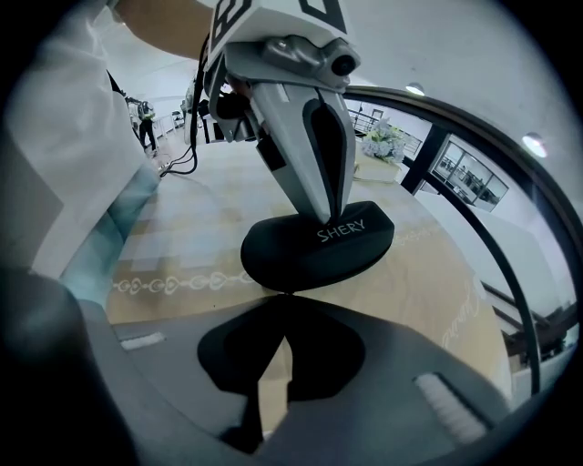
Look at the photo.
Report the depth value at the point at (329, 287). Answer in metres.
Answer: 0.125 m, roughly.
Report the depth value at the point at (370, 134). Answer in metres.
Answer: 0.264 m, roughly.
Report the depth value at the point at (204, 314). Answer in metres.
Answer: 0.102 m, roughly.
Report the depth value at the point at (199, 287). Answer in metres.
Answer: 0.109 m, roughly.
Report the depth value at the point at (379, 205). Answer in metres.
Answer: 0.230 m, roughly.
